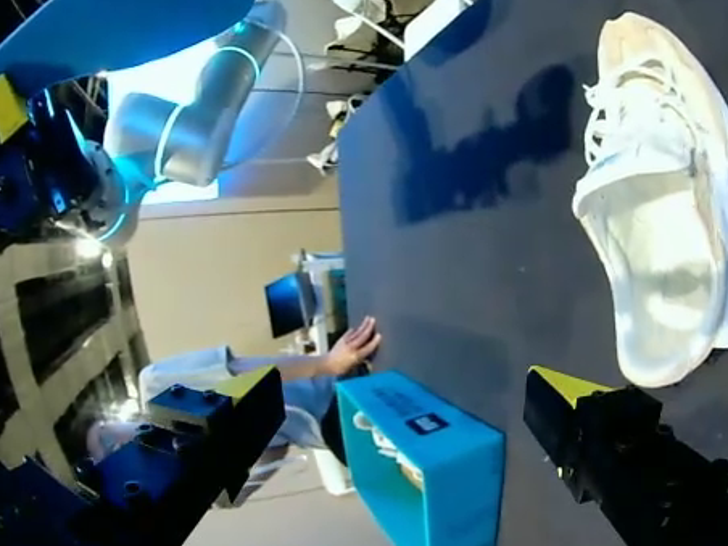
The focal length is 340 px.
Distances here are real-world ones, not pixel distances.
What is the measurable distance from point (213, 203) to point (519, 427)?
2.15 metres

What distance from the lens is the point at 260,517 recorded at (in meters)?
1.83

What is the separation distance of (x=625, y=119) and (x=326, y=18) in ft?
8.34

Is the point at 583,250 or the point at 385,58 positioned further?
the point at 385,58

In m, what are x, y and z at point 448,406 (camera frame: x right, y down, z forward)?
(0.139, 0.233, 0.544)

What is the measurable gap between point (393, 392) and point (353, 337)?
0.791ft

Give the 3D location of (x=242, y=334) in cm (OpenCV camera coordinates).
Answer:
(-85.9, 43.7, 227.1)

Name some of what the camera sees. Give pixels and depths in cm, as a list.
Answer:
- shoe (657, 219): 18.3 cm

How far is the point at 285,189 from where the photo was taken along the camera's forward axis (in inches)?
86.66

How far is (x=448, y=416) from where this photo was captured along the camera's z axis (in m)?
0.51

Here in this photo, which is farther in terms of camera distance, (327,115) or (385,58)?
(327,115)

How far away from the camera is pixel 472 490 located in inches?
15.96

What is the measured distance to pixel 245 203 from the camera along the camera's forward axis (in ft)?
7.00

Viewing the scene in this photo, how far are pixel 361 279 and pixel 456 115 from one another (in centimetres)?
52.9

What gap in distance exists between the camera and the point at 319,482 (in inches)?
87.91

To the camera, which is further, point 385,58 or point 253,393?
point 385,58

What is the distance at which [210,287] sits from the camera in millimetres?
2141

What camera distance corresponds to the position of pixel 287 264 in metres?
2.31
